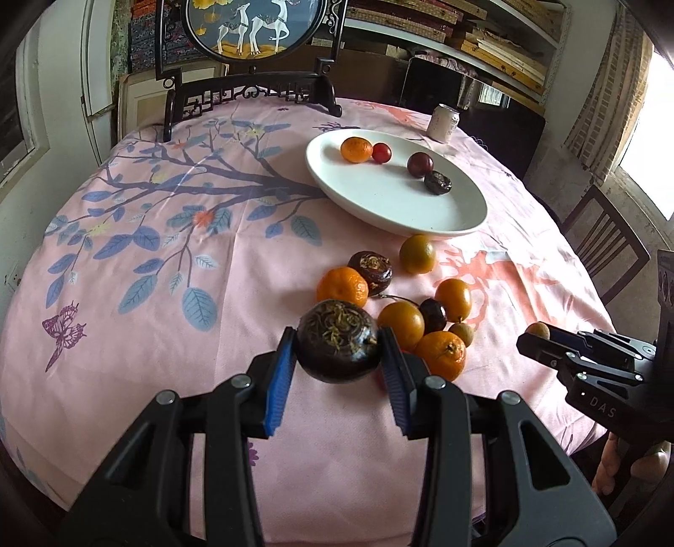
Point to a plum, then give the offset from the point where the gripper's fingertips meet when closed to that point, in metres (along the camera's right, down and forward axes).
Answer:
(420, 163), offset (0.124, -0.188, 0.218)

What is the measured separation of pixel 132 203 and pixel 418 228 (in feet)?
1.117

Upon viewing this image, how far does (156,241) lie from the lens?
0.217 metres

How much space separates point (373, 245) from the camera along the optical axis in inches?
10.34

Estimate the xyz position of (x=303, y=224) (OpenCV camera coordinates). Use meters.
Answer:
(-0.034, -0.044, 0.265)

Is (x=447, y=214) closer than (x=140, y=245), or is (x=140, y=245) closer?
(x=140, y=245)

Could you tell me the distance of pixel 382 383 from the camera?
0.563 feet

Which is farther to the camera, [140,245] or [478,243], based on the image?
[478,243]

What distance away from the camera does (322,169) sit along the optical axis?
0.315 m

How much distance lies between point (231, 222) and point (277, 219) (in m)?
0.048

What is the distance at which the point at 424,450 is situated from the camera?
0.455ft

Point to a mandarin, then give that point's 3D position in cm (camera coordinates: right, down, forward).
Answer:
(356,150), at (2.7, -16.4, 33.7)

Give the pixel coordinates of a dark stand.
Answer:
[253,51]

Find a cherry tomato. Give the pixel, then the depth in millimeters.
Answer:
(381, 152), 357 millimeters

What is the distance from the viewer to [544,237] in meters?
0.352

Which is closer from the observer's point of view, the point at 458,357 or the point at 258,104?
the point at 458,357

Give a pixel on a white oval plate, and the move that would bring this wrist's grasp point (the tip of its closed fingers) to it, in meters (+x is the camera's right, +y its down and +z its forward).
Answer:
[392, 202], offset (0.069, -0.115, 0.179)

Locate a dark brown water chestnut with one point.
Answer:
(339, 340)

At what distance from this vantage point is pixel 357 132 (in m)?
0.383

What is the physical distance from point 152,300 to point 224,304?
0.221 feet

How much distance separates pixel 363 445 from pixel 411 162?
36.0 cm

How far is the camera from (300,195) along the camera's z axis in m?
0.294

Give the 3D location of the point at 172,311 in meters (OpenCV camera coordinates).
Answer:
(-0.131, 0.036, 0.174)
